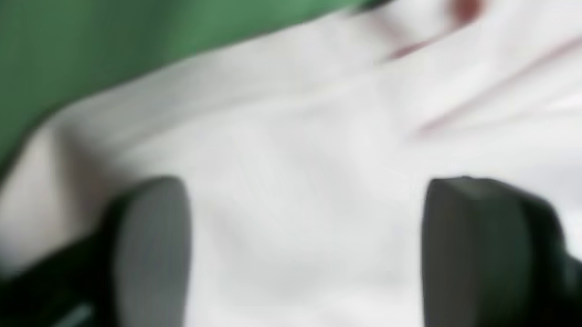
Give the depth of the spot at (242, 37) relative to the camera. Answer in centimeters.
The depth is 18.2 cm.
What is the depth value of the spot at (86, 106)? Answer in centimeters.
It's about 15.9 cm away.
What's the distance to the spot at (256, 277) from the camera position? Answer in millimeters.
177 mm.
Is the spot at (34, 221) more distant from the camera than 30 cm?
No
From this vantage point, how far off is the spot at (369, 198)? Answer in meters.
About 0.192 m.
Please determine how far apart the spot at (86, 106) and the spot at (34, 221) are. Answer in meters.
About 0.032 m, straight-line.
